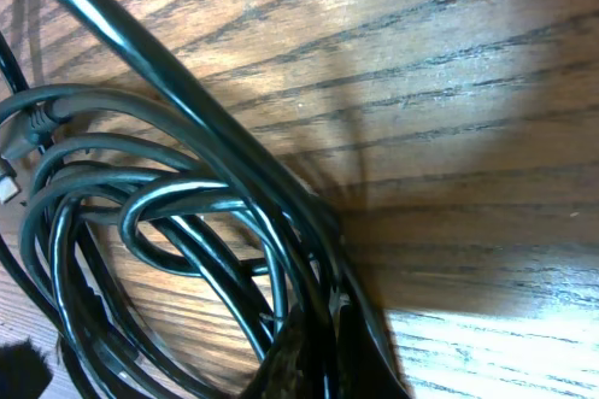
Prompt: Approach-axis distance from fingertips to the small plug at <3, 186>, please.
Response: Counting only the direction the gripper points, the small plug at <3, 186> is ahead of the jaw tips by 0.057 meters.

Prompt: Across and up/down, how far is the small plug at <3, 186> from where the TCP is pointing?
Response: Lining up the fingers on the small plug at <3, 186> means moving them 0.124 meters to the left and 0.009 meters up.

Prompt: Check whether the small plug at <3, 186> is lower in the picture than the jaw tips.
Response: No.

